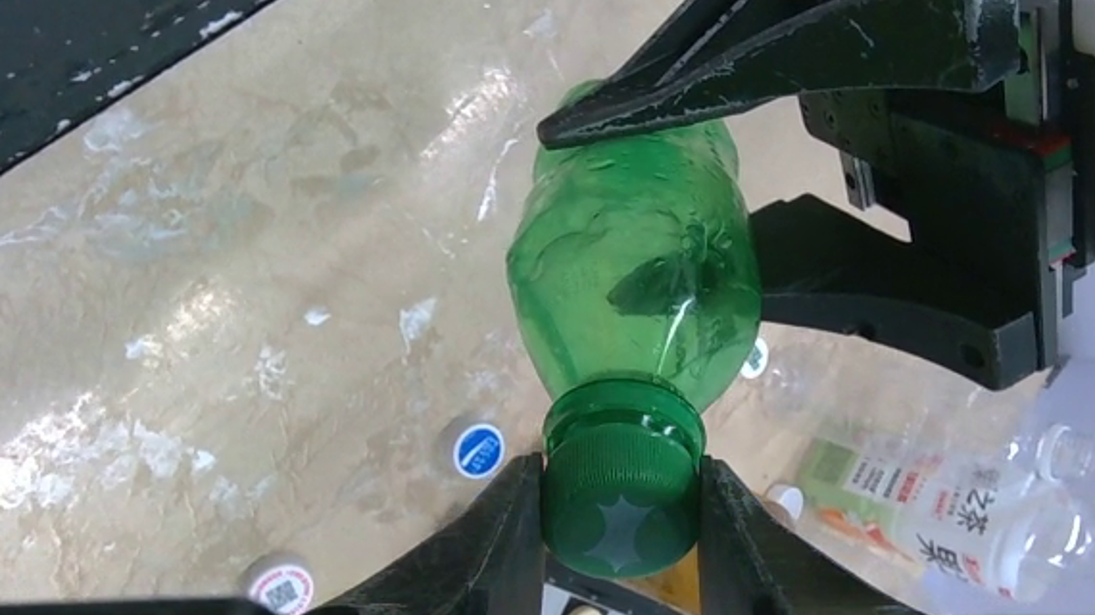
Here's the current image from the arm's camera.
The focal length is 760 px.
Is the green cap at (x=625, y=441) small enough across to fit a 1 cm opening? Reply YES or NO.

NO.

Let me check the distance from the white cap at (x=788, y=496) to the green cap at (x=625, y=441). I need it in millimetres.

455 mm.

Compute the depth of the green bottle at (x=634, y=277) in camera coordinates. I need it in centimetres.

15.8 cm.

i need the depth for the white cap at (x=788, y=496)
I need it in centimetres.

56.6 cm.

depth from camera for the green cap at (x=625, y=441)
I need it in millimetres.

133 mm.

